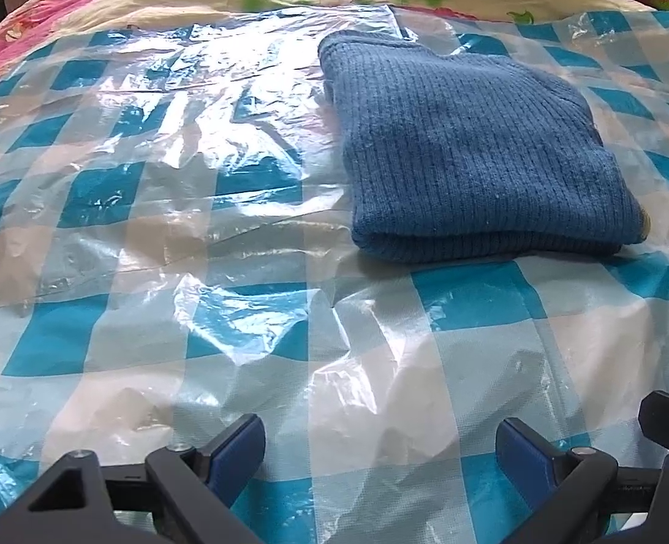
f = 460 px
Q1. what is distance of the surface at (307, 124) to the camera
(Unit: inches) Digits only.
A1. 13.1

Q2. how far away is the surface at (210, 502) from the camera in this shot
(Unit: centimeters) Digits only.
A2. 7.5

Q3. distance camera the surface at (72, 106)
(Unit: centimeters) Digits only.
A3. 37.8

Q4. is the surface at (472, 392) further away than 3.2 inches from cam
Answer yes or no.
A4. yes

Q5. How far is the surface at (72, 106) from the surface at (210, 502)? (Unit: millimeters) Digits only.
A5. 438

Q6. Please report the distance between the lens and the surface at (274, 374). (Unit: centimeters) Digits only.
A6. 18.9

